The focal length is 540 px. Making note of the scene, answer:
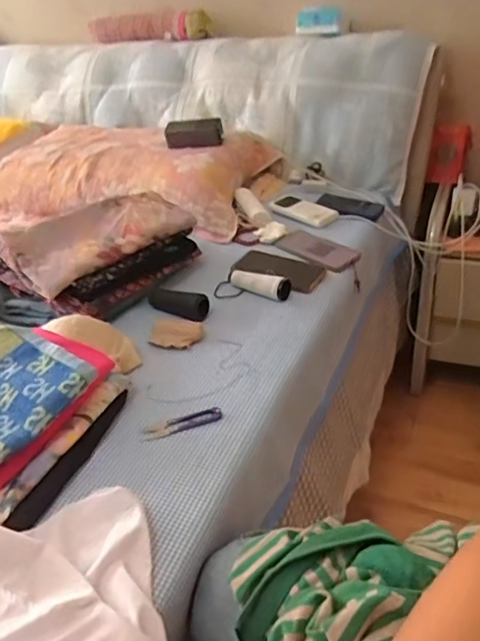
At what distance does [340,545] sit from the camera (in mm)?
487

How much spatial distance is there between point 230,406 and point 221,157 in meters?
0.705

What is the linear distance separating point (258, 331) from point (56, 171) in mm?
710

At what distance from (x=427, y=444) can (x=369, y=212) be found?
554 mm

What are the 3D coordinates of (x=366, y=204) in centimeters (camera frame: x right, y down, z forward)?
(27.7, -25.5, 117.8)

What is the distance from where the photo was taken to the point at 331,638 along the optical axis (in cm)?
39.6

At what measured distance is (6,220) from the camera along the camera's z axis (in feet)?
4.128

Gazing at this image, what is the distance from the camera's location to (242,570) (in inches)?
19.48

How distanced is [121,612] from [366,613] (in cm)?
21.1

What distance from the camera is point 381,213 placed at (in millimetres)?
1168

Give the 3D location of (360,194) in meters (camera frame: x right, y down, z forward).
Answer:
(0.276, -0.289, 1.233)

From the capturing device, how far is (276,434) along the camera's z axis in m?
0.696

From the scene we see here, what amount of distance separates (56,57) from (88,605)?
158.0 centimetres

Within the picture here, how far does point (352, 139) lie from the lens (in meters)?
1.328

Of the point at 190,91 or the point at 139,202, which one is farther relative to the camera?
the point at 190,91

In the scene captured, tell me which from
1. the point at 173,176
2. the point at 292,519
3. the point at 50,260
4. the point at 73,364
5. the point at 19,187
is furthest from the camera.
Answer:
the point at 19,187

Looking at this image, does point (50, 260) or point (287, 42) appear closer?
point (50, 260)

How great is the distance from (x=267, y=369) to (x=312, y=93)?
0.843m

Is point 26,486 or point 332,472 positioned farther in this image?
point 332,472

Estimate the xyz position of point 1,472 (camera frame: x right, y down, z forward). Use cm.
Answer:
(-25.3, 16.1, 57.4)

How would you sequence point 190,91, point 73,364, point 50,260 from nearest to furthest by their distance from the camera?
point 73,364 < point 50,260 < point 190,91

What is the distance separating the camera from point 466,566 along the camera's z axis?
33.5 centimetres

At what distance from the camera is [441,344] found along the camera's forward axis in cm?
130.6
